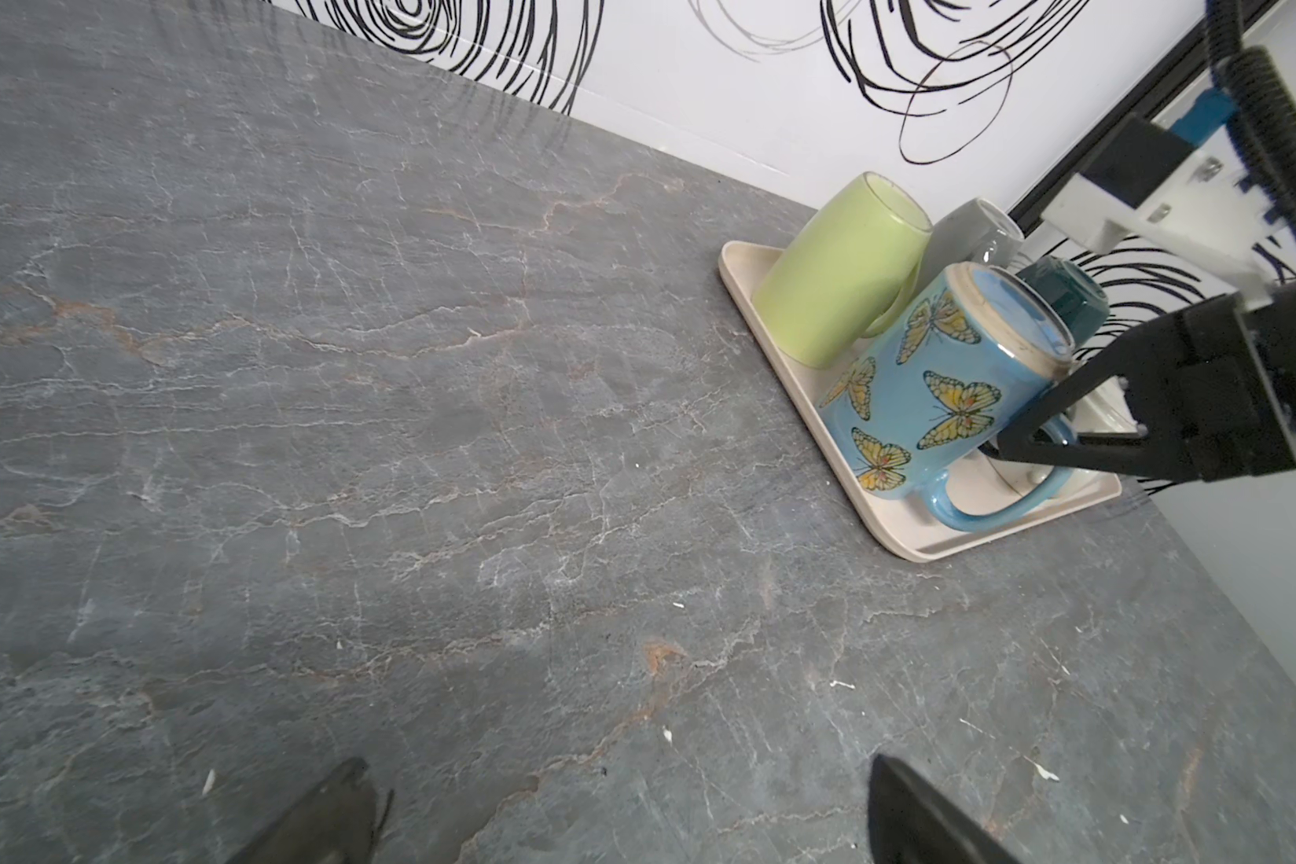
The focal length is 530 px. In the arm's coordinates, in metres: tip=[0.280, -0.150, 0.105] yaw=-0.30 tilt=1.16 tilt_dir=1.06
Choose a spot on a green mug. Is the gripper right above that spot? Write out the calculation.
Green mug: at (838, 270)
Spot straight below the gripper: (490, 828)
Offset right in the picture ~ 0.169 m
Offset up in the picture ~ 0.293 m
Picture right, in the arm's axes = (cos(yaw), sin(yaw)) = (cos(-0.30), sin(-0.30)) = (0.955, -0.296)
Picture up, in the arm's axes = (-sin(yaw), cos(yaw)) = (0.296, 0.955)
Move = offset right * picture right + offset up * picture up = 0.169 * (0.955, -0.296) + 0.293 * (0.296, 0.955) = (0.248, 0.230) m
New position = tip + move = (0.280, -0.150) + (0.248, 0.230) = (0.528, 0.080) m
Length of the move = sqrt(0.248**2 + 0.230**2) = 0.338 m
Lined up (within 0.02 m)? 0.338 >= 0.02, so no
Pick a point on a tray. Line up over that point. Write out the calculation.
Tray: at (903, 535)
Spot straight below the gripper: (490, 828)
Offset right in the picture ~ 0.240 m
Offset up in the picture ~ 0.157 m
Picture right, in the arm's axes = (cos(yaw), sin(yaw)) = (cos(-0.30), sin(-0.30)) = (0.955, -0.296)
Picture up, in the arm's axes = (-sin(yaw), cos(yaw)) = (0.296, 0.955)
Move = offset right * picture right + offset up * picture up = 0.240 * (0.955, -0.296) + 0.157 * (0.296, 0.955) = (0.276, 0.079) m
New position = tip + move = (0.280, -0.150) + (0.276, 0.079) = (0.556, -0.071) m
Length of the move = sqrt(0.276**2 + 0.079**2) = 0.287 m
Lined up to begin with (within 0.02 m)? 0.287 >= 0.02, so no
